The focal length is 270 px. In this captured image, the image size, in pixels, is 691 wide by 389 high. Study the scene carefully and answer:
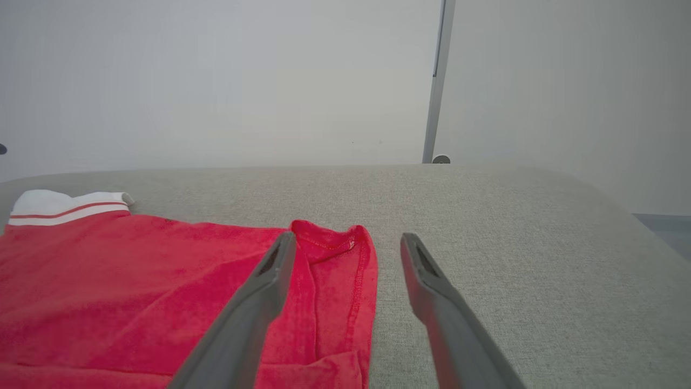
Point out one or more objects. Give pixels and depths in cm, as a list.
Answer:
- metal post (438, 80): 57.3 cm
- garment (135, 270): 23.2 cm

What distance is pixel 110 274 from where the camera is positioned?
0.228 metres

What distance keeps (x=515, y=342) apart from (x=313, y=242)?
0.167 metres

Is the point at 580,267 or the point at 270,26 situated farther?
the point at 270,26

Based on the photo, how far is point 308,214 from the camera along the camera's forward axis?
0.990ft

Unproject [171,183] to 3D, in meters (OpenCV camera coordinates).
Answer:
(-0.258, -0.015, 0.398)

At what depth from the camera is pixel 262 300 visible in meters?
0.077

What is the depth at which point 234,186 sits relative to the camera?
1.219ft

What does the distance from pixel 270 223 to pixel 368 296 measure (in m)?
0.140

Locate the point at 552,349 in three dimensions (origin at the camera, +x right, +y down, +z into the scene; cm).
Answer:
(14.1, 10.5, 17.4)

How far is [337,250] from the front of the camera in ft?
0.783

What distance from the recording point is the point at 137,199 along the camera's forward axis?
35.8 centimetres

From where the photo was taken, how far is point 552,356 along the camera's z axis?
0.170m

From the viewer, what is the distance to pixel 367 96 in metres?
0.587

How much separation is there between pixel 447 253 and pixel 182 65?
2.183ft

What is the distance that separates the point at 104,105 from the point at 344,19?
64.2cm

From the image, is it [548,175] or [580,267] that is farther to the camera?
[548,175]

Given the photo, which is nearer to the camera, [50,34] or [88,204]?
[88,204]
